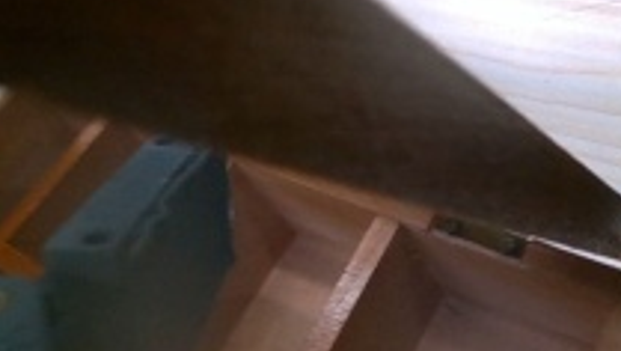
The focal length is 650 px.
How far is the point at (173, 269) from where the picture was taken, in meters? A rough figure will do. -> around 0.08 m
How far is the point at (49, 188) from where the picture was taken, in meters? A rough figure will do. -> around 0.25 m
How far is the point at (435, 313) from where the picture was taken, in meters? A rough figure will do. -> around 0.21 m
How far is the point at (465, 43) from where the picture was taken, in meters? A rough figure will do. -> around 0.27 m
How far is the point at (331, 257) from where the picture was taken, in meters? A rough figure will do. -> around 0.23 m
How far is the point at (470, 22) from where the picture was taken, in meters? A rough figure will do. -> around 0.28 m
